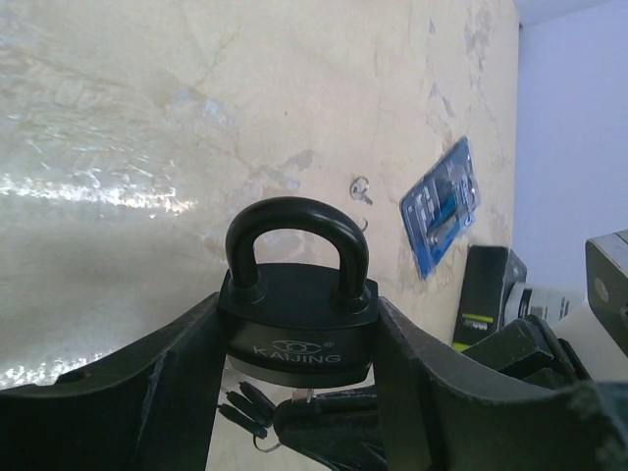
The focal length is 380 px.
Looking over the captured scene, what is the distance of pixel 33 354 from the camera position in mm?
169

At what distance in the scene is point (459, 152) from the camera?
49.6 cm

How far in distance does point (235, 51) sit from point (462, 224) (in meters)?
0.33

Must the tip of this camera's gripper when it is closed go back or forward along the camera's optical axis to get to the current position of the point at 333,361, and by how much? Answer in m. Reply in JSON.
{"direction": "back", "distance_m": 0.024}

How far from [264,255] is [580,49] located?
73.9 centimetres

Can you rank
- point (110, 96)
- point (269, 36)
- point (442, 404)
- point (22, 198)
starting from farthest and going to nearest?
point (269, 36), point (110, 96), point (22, 198), point (442, 404)

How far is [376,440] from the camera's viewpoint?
16.8cm

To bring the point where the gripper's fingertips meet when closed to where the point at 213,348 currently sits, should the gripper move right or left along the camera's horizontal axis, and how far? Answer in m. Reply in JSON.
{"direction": "left", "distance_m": 0.025}

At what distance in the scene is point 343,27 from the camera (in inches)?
12.70

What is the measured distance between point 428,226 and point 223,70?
11.31 inches

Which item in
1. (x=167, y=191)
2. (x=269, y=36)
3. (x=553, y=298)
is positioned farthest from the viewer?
(x=553, y=298)

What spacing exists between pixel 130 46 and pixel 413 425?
0.707ft

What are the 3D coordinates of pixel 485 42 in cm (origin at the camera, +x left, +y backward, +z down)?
(-24.7, -56.8, -29.4)

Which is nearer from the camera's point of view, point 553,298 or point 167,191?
point 167,191

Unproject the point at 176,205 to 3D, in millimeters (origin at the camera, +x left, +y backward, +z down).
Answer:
(82, -216, -19)

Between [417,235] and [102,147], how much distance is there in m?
0.32

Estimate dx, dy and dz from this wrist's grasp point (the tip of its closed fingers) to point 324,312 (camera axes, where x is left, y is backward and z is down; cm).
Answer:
(-0.9, 2.7, -0.1)

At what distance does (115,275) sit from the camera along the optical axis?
193 mm

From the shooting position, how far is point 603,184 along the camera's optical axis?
0.64 metres

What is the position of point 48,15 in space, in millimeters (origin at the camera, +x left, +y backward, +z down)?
(122, -170, -100)

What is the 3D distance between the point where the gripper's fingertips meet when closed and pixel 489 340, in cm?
9.3

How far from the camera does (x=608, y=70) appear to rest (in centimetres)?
64.8

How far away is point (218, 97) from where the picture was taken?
235 mm

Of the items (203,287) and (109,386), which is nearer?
(109,386)

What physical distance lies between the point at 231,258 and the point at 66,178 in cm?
11.5

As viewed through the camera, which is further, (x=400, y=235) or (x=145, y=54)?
(x=400, y=235)

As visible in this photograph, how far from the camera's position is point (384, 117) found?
371mm
